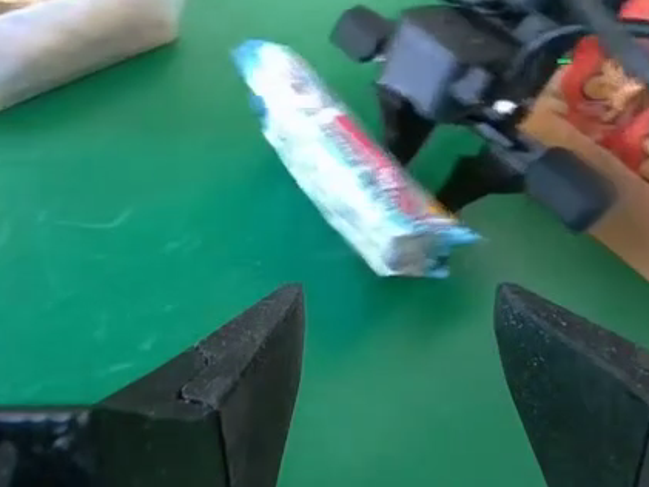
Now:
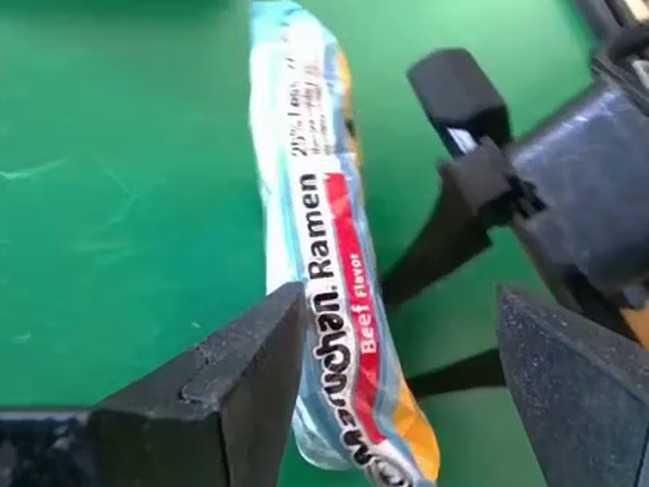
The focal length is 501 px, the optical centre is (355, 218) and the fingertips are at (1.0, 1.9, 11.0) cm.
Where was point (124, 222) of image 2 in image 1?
[188, 222]
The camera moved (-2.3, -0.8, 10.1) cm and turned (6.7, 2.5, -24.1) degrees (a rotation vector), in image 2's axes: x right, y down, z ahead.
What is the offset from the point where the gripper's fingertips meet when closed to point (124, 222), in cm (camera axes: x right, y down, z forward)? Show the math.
Match in image 1: (188, 222)
Lens distortion: small
With the camera's turn undone = (188, 222) rotated by (-6.7, -2.5, 24.1) degrees = (165, 205)
Parallax in x = 165 − 124 = 41 px
Pixels from centre = 165 − 355 = -190 px
Depth = (focal length × move right − pixels from centre × move ahead) ÷ parallax = (501 × (-2.3) − (-190) × 10.1) ÷ 41 = (-1152.3 − (-1919)) ÷ 41 = 766.7 ÷ 41 = 18.7 cm
Right of the camera = (x − centre x) × depth ÷ focal length = (124 − 355) × 18.7 ÷ 501 = -8.6 cm
Down from the camera = (y − centre y) × depth ÷ focal length = (222 − 218) × 18.7 ÷ 501 = 0.1 cm
Offset = (right, down, depth) − fingertips = (-8.6, 0.1, 18.7) − (1.0, 1.9, 11.0) = (-9.6, -1.8, 7.7) cm
Is that point where the fingertips would close? no
